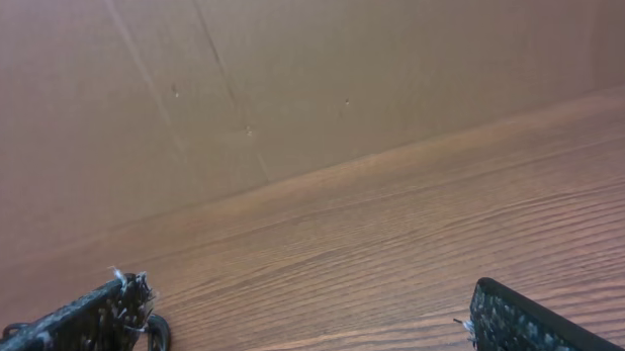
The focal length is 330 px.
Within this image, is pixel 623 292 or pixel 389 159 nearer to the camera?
pixel 623 292

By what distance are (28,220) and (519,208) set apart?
93.4cm

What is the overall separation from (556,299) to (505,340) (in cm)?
24.8

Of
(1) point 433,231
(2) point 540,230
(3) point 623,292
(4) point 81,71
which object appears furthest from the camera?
(4) point 81,71

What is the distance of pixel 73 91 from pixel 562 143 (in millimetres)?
814

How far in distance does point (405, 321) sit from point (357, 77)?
1.346 feet

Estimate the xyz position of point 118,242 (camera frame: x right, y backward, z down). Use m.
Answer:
(-0.385, -0.650, 0.133)

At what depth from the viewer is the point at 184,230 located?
60.1 centimetres

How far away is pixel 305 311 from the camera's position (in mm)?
341

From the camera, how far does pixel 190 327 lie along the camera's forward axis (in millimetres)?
375

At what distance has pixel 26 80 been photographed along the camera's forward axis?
590mm

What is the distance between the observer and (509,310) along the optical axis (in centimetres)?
7.7

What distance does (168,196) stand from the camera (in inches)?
27.00

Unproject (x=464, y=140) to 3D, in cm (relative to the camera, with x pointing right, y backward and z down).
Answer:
(26.1, -55.9, -6.1)

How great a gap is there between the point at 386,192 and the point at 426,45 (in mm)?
262

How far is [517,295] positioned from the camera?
0.258 ft

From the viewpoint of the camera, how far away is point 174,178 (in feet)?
2.192

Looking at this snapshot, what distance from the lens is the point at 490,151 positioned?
1.648 feet

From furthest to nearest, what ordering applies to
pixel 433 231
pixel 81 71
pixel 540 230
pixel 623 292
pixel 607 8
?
pixel 81 71
pixel 607 8
pixel 433 231
pixel 540 230
pixel 623 292

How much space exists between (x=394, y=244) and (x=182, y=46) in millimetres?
474

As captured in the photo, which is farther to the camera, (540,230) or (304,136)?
(304,136)

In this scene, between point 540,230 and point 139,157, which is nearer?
point 540,230

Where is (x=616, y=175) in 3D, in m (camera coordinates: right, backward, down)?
(0.346, -0.368, 0.000)
